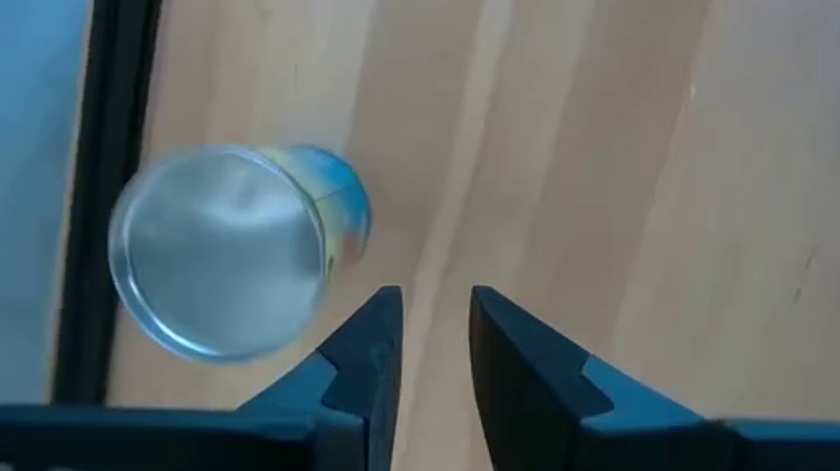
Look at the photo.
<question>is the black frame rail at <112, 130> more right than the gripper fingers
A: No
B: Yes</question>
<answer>A: No</answer>
